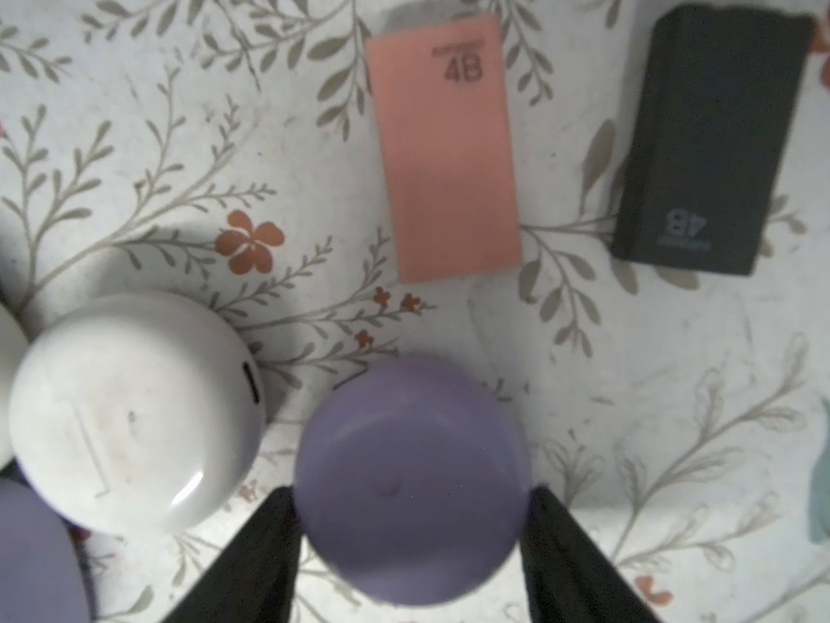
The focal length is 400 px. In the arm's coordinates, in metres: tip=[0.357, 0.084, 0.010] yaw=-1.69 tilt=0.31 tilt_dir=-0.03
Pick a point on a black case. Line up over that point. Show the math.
Black case: pixel (727, 57)
Where the gripper would land: (417, 508)
Gap right in the image: about 0.056 m
Gap up in the image: about 0.090 m
Image right, in the arm's axes = (cos(yaw), sin(yaw)) = (cos(-1.69), sin(-1.69)) = (-0.119, -0.993)
Image up, in the arm's axes = (-sin(yaw), cos(yaw)) = (0.993, -0.119)
Move = gap right * image right + gap up * image up = 0.056 * (-0.119, -0.993) + 0.090 * (0.993, -0.119) = (0.083, -0.066) m
Goal = tip + move = (0.357, 0.084) + (0.083, -0.066) = (0.440, 0.018) m
Length of the move = sqrt(0.083^2 + (-0.066)^2) = 0.106 m
Lined up to begin with (within 0.02 m)? 0.106 >= 0.02, so no
